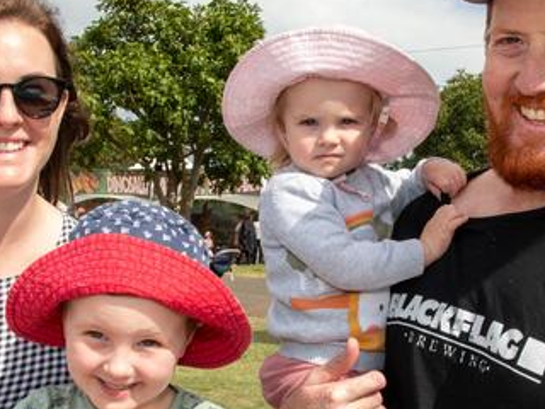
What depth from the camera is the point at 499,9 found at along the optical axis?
2.35 meters

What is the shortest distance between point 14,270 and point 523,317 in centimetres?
139

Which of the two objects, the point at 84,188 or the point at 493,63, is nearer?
the point at 493,63

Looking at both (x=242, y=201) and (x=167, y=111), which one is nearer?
(x=167, y=111)

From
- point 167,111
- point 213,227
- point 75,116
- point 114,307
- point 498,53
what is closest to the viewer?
point 114,307

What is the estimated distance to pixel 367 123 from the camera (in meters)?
2.76

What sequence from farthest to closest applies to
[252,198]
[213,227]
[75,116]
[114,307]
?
[252,198]
[213,227]
[75,116]
[114,307]

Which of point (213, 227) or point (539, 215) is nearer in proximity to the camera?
point (539, 215)

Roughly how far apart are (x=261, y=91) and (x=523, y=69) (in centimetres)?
87

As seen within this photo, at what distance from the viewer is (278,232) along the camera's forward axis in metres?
2.61

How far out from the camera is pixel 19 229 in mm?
2549

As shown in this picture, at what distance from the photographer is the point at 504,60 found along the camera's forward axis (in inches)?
91.1

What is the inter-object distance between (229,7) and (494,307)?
28557mm

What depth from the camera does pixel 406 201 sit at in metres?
2.78

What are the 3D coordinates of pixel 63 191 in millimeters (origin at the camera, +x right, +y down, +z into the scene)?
(-742, -47, 3054)

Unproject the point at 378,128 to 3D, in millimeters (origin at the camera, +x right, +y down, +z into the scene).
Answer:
(344, -245, 2918)

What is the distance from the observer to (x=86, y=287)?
1.95 metres

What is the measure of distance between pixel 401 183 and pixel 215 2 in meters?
27.7

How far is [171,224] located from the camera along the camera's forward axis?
2181 mm

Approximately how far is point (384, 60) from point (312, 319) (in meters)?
0.81

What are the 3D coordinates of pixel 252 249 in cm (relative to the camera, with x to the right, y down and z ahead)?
(-82, 187, 3604)

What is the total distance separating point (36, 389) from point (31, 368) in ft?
0.20

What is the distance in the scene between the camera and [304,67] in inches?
105
